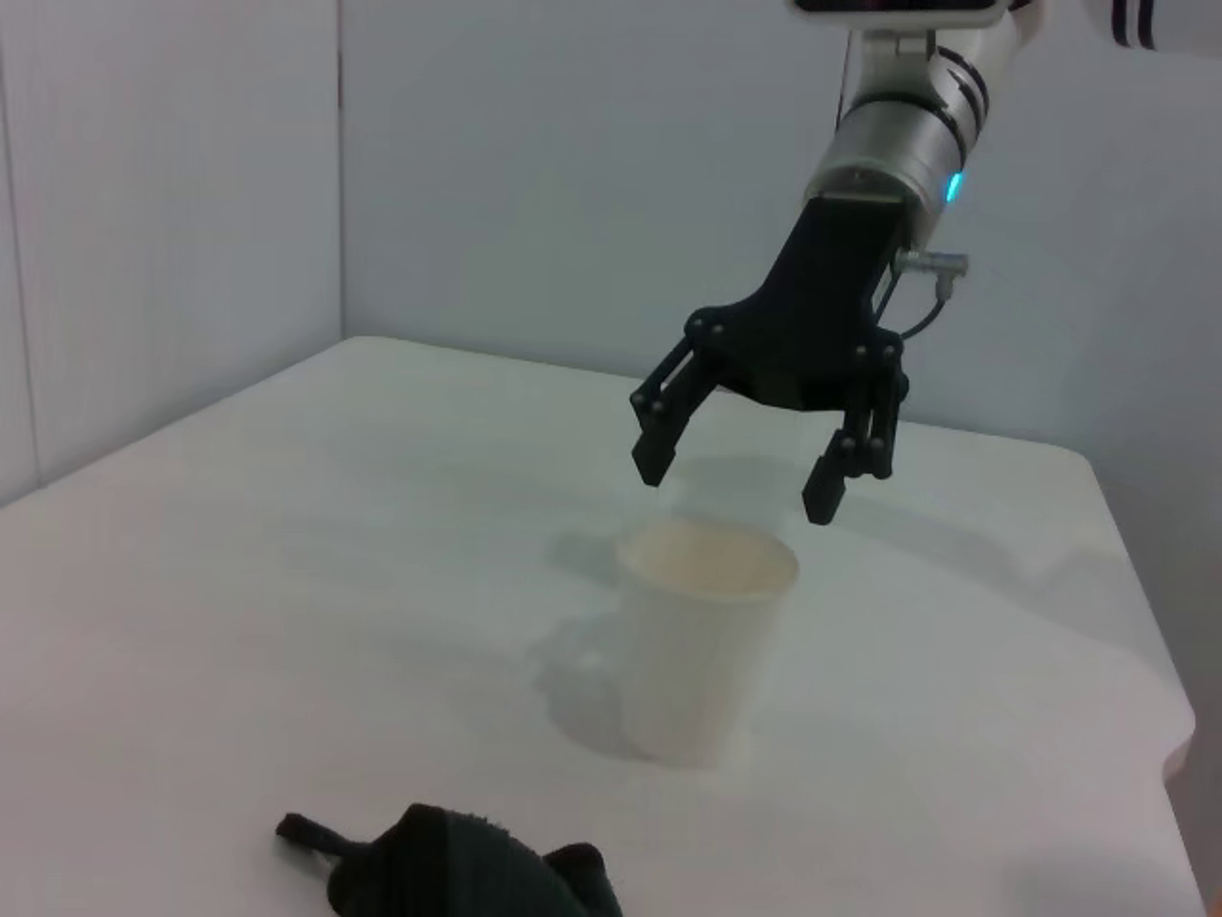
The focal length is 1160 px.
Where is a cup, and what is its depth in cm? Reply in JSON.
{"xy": [701, 640], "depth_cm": 42.7}
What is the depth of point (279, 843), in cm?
39.1
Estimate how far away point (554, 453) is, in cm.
75.8
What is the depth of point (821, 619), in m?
0.581
